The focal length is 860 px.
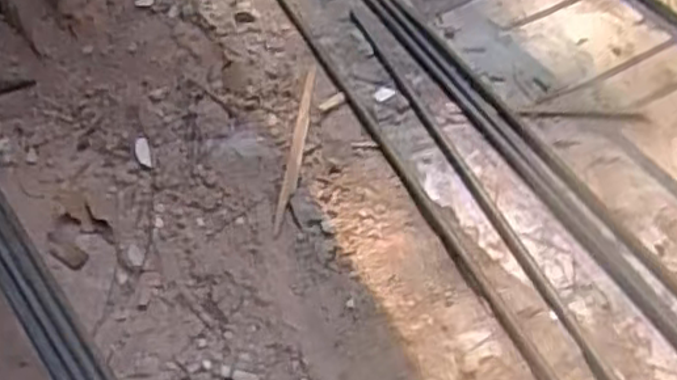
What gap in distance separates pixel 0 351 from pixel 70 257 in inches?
3.61

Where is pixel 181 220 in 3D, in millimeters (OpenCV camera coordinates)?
(-127, 25, 696)

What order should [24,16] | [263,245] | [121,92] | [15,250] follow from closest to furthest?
[15,250] < [263,245] < [121,92] < [24,16]

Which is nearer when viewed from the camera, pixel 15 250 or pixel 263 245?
pixel 15 250

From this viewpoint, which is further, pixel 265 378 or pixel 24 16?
pixel 24 16

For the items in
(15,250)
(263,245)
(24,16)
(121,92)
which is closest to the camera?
(15,250)

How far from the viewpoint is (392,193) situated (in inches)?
27.06

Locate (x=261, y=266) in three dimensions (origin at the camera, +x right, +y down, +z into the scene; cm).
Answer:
(-6.0, 5.9, 67.0)

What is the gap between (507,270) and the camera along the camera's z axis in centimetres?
65.7

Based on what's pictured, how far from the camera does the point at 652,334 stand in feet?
2.085

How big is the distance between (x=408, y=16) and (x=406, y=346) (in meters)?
0.332

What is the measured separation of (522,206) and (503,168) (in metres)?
0.040

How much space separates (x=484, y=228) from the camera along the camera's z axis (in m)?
0.675

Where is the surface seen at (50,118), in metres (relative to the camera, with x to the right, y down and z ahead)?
(-0.257, -0.064, 0.756)

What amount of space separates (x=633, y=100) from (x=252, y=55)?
0.346m

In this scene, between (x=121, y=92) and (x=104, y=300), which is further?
(x=121, y=92)

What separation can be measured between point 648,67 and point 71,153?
539 millimetres

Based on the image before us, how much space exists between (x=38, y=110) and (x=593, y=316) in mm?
494

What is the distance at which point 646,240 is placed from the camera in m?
0.687

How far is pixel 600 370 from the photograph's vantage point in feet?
2.010

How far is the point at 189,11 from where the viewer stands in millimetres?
774

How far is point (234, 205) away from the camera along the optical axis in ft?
2.278

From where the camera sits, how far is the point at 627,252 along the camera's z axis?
2.220 ft
